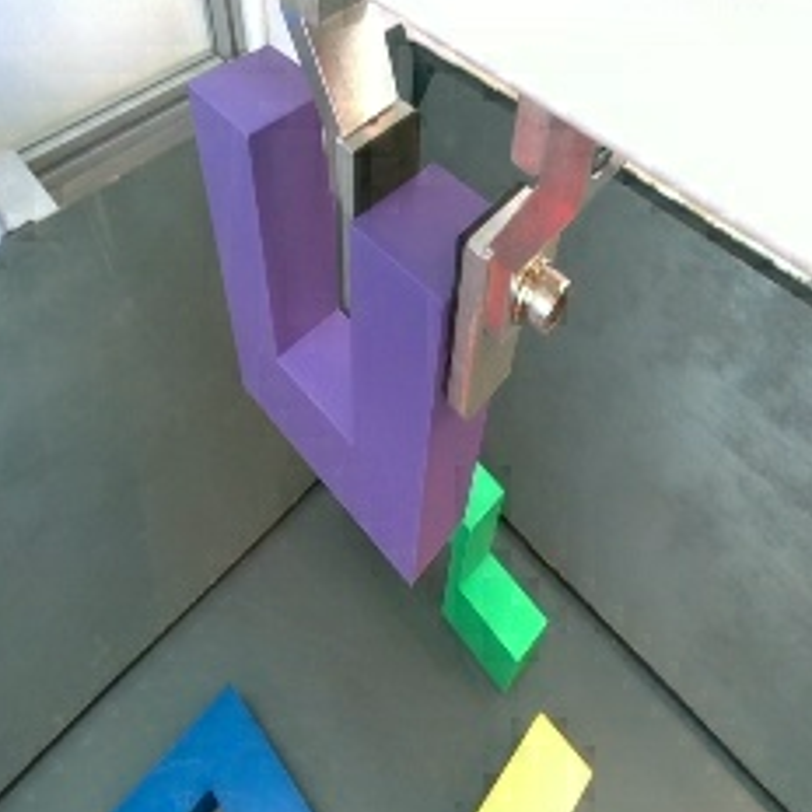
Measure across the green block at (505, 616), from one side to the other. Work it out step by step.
True span ≈ 4.8 cm
Edge pixels: (469, 647), (526, 600)
Span in the image = sqrt((526 - 469)^2 + (647 - 600)^2) = 74 px
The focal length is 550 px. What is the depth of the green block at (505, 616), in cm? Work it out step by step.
Depth = focal length * true span / span in the image = 550 * 4.8 / 74 = 35.7 cm
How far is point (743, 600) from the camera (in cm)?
31.7
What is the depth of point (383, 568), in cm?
40.8
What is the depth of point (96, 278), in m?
0.341
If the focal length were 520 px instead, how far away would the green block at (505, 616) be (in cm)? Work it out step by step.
Depth = focal length * true span / span in the image = 520 * 4.8 / 74 = 33.7 cm
